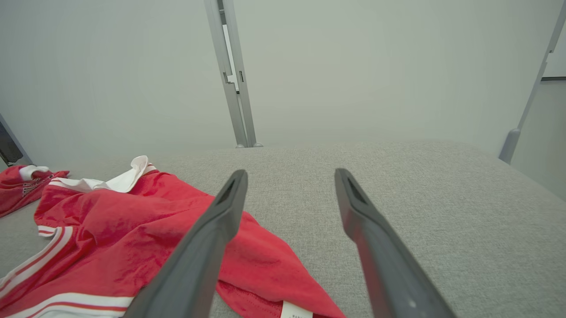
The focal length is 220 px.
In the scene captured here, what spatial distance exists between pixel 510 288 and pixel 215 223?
27.2 centimetres

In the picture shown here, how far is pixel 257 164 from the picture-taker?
0.41m

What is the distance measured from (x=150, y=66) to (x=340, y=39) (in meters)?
0.63

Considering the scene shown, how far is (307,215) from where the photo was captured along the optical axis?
281 mm

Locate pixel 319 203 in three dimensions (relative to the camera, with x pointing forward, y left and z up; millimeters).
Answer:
(299, -50, -61)

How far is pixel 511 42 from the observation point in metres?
0.63

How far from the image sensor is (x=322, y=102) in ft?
2.44

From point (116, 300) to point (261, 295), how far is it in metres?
0.14

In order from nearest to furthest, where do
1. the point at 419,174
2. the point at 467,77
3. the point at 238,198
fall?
the point at 238,198
the point at 419,174
the point at 467,77

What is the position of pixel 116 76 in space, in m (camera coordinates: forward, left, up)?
(0.746, 0.583, 0.289)

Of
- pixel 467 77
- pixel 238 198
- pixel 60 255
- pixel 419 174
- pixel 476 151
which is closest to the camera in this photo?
pixel 238 198

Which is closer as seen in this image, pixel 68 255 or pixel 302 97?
pixel 68 255

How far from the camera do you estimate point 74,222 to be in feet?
0.92

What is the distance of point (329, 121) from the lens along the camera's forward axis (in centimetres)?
77.4

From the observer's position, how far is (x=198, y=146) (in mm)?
852

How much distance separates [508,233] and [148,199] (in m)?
0.42

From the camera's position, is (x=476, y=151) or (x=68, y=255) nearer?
(x=68, y=255)

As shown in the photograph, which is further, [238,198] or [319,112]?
[319,112]

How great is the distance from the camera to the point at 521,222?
24.5 centimetres

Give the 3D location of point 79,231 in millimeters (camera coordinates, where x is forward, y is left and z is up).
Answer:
(259, 250, -90)

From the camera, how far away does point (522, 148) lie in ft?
2.52

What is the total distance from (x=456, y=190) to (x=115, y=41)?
985 mm

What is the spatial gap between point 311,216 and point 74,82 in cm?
99.3
